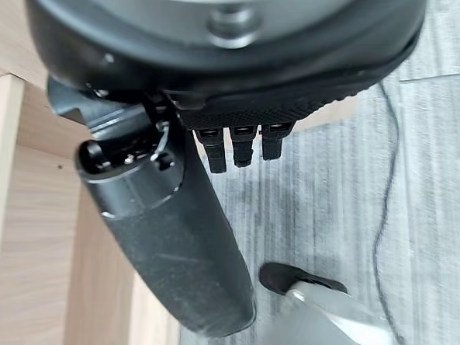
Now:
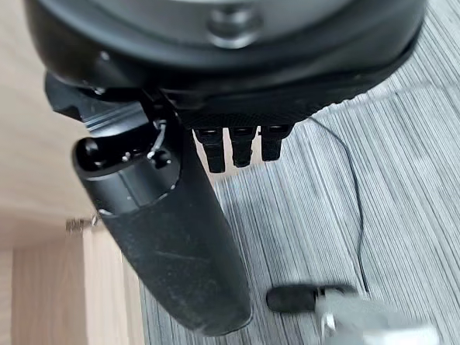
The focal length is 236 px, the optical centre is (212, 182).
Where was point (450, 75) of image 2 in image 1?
out of view
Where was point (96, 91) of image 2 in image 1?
on the gripper
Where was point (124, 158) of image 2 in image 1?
on the gripper
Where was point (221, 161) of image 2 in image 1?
on the gripper
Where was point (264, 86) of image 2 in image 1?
on the gripper
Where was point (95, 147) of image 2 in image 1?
on the gripper
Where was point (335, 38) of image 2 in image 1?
on the gripper
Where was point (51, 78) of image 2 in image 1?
on the gripper
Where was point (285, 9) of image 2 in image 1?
on the gripper
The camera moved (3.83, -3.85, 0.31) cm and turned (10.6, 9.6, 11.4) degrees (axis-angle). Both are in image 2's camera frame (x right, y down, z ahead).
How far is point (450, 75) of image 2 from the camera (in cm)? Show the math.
In image 1: out of view, so can't triangulate
Depth by eye ~ 56.2 cm
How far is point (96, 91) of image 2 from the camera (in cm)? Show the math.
In image 1: it moves with the camera, so can't triangulate
Depth by eye ~ 5.9 cm
